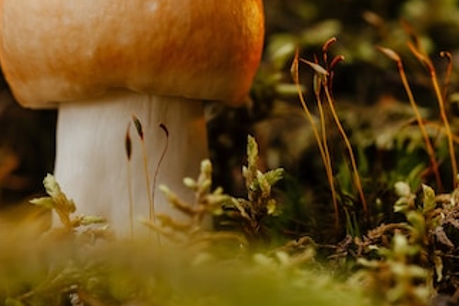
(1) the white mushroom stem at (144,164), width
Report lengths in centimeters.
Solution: Approximately 2.8 cm.
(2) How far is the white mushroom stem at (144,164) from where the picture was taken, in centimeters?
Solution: That's 17.7 cm.
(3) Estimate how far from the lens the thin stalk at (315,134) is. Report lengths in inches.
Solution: That's 7.3 in.
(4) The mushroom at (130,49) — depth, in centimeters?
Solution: The camera is 16.6 cm from the mushroom at (130,49).
